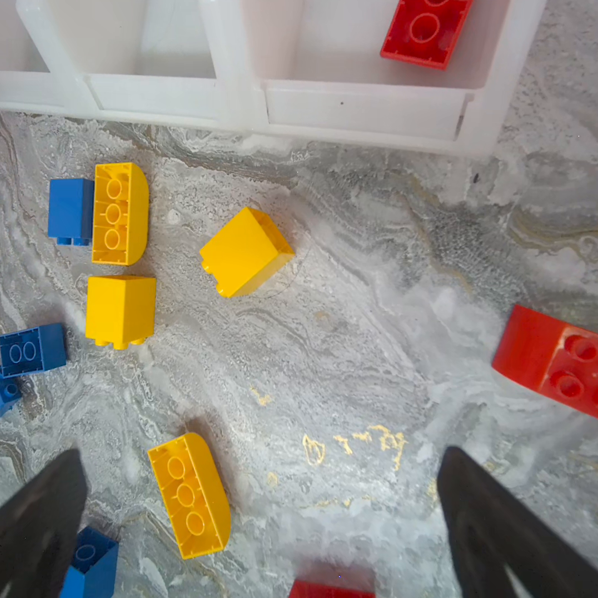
- the sloped red brick at pixel (576,368) camera range (inches): 6
- the sloped red brick at pixel (576,368) left-right relation to gripper: right
